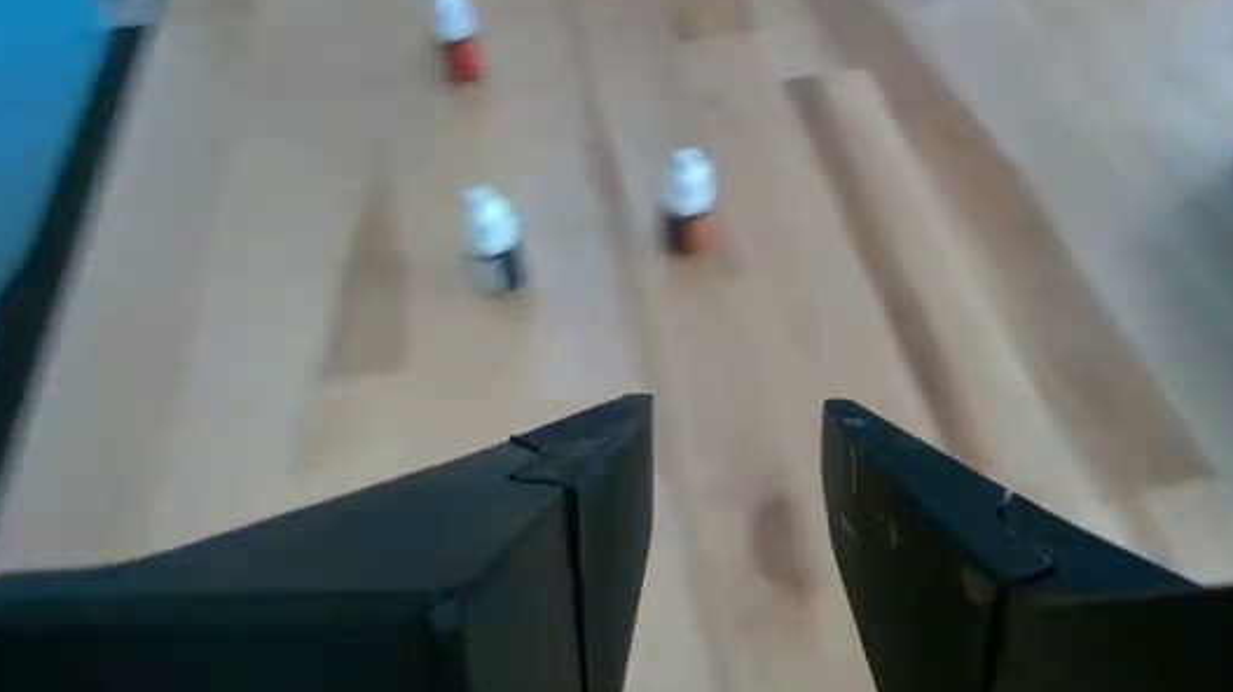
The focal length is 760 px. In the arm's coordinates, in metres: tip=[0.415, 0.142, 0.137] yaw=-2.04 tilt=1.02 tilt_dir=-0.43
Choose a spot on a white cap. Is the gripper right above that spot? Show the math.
White cap: pixel (693, 171)
Spot straight below the gripper: (743, 660)
Gap right in the picture ~ -0.010 m
Gap up in the picture ~ 0.160 m
Picture right, in the arm's axes = (cos(yaw), sin(yaw)) = (cos(-2.04), sin(-2.04)) = (-0.452, -0.892)
Picture up, in the arm's axes = (-sin(yaw), cos(yaw)) = (0.892, -0.452)
Move = gap right * picture right + gap up * picture up = -0.010 * (-0.452, -0.892) + 0.160 * (0.892, -0.452) = (0.147, -0.063) m
Goal = tip + move = (0.415, 0.142) + (0.147, -0.063) = (0.562, 0.079) m
Distance to move = sqrt(0.147**2 + (-0.063)**2) = 0.160 m
Lined up (within 0.02 m)? 0.160 >= 0.02, so no
